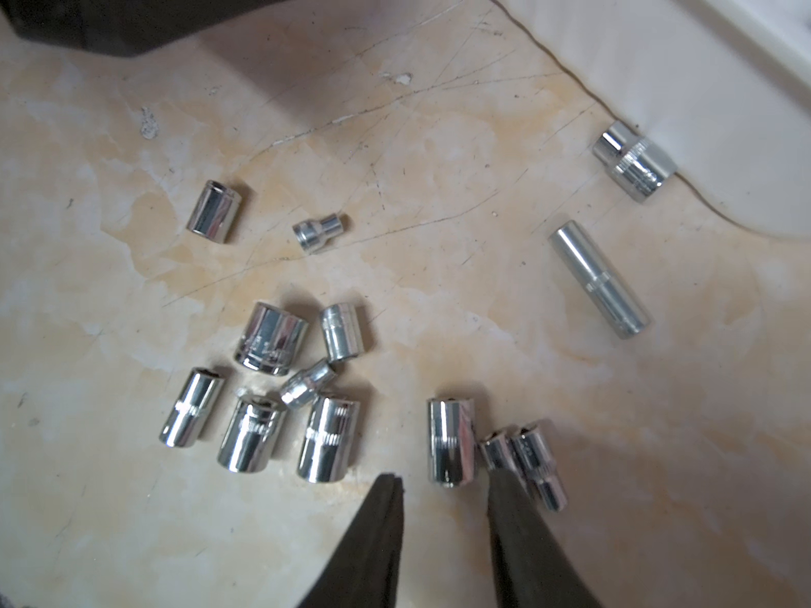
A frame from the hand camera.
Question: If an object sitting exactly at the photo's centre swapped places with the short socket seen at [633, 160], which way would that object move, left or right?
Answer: Right.

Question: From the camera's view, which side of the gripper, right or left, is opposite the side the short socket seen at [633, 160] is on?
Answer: Left.

